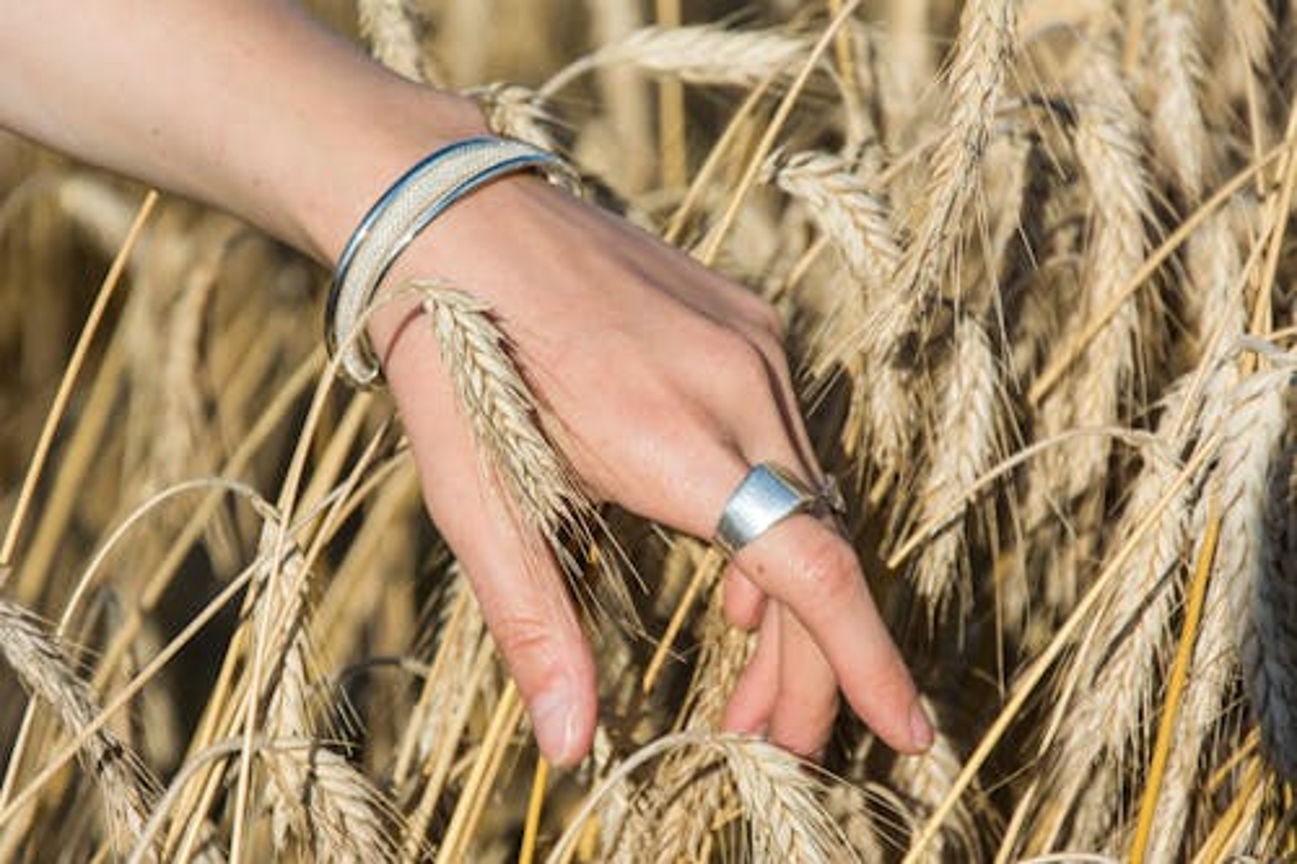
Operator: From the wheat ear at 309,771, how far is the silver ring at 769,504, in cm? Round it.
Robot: 12
